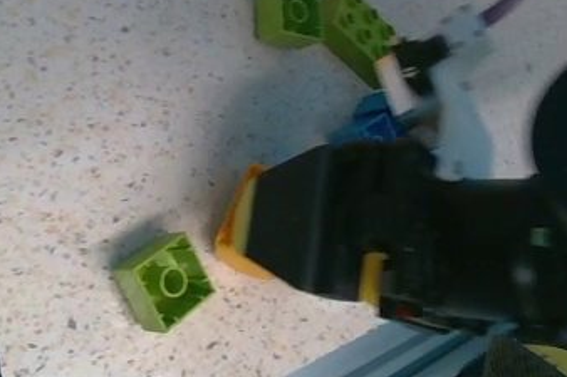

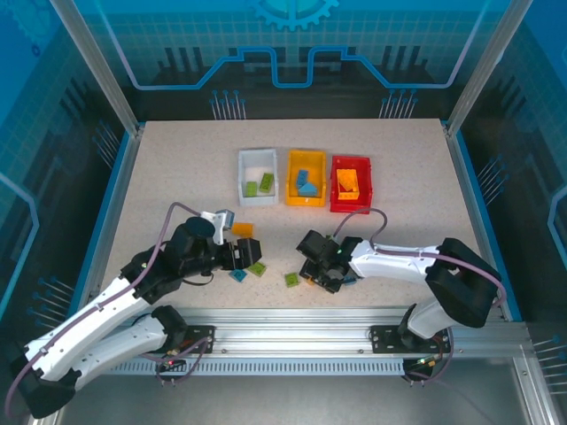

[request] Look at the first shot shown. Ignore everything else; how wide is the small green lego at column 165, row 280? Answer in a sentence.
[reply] The true width of the small green lego at column 165, row 280 is 36 mm.
